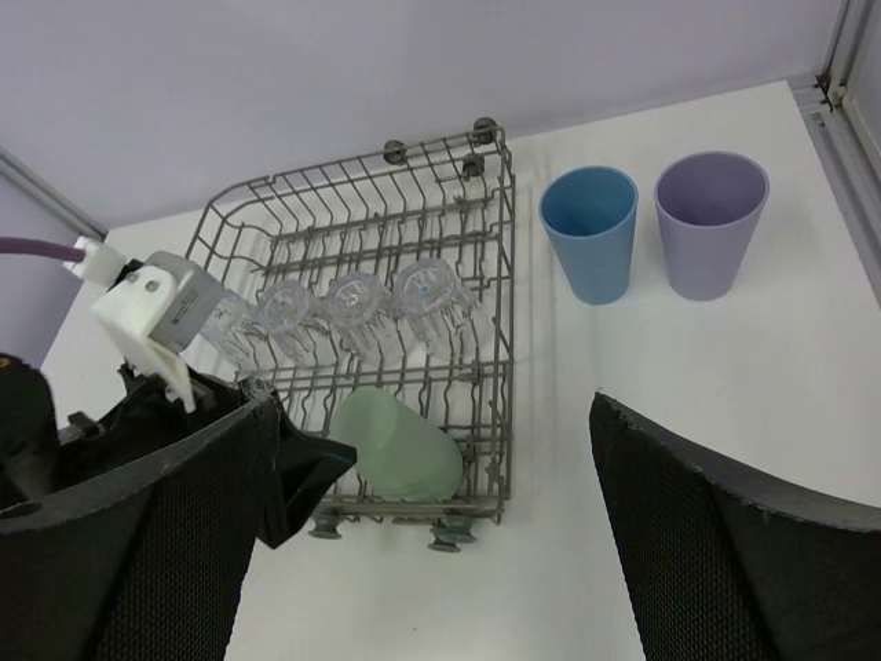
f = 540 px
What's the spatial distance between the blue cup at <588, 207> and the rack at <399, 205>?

299 mm.

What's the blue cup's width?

75 mm.

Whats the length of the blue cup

139 mm.

